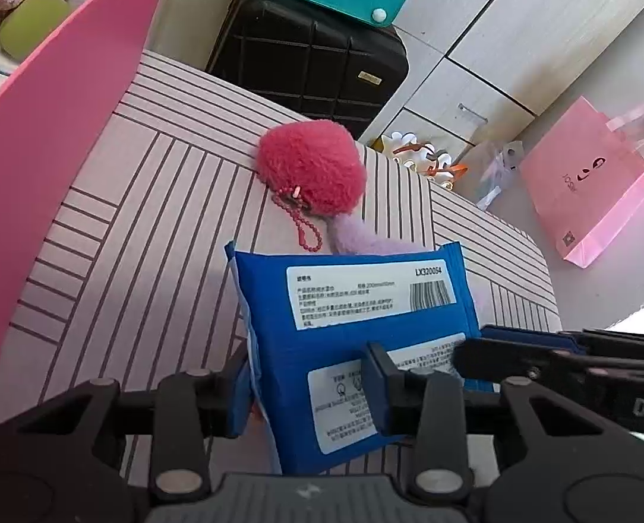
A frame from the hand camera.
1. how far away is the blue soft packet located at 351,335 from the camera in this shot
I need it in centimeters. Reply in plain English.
From where the picture was taken, the blue soft packet located at 351,335 is about 15.4 cm away.
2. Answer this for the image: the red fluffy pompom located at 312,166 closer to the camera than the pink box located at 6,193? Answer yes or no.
No
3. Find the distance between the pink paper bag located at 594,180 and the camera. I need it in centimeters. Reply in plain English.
From the lens, the pink paper bag located at 594,180 is about 77.7 cm away.
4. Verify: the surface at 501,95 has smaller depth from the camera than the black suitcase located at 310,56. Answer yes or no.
No
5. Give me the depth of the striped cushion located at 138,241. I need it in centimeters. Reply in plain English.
From where the picture was taken, the striped cushion located at 138,241 is about 19.4 cm away.
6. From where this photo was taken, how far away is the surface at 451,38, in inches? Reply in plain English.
The surface at 451,38 lies at roughly 36.4 in from the camera.
